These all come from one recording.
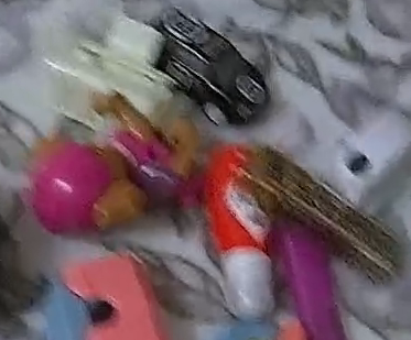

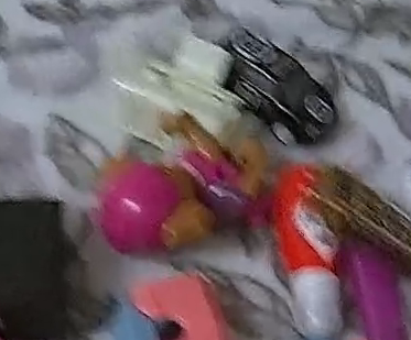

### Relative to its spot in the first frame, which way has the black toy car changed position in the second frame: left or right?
right

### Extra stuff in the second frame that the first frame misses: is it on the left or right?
left

